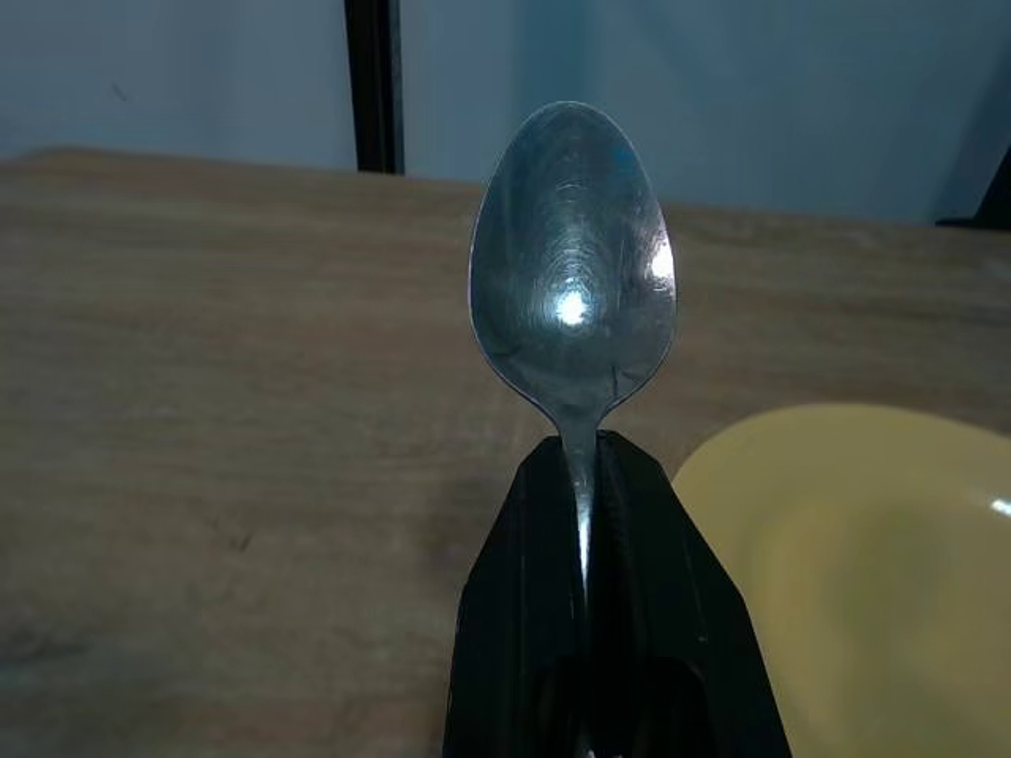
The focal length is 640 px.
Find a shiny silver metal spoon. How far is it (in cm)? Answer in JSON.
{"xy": [574, 291], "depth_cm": 12.0}
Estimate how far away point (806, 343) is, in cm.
34.2
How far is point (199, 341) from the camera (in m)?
0.306
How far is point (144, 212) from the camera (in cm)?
41.3
